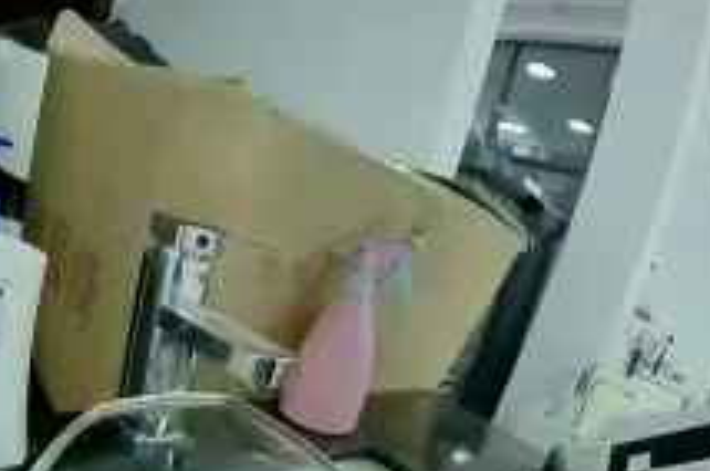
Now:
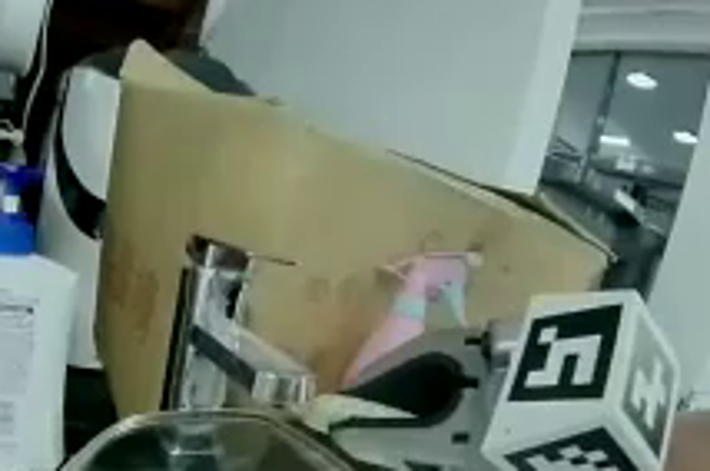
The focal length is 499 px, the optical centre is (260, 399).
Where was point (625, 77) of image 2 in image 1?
[525, 67]
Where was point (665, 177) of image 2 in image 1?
[558, 162]
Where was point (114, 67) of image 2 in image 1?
[36, 38]
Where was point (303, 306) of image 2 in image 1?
[257, 287]
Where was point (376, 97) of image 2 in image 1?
[299, 79]
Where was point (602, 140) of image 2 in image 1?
[500, 127]
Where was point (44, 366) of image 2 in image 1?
[11, 353]
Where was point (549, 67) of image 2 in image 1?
[473, 56]
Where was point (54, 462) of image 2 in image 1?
[20, 457]
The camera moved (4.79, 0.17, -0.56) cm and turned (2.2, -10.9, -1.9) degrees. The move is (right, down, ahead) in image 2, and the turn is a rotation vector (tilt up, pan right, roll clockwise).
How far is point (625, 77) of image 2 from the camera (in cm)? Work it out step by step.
Same point in image 1: (525, 67)
Lens distortion: too large to triangulate
Depth ≈ 403.4 cm
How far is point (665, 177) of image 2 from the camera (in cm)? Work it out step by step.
Same point in image 1: (558, 162)
Lens distortion: too large to triangulate
Depth ≈ 384.8 cm
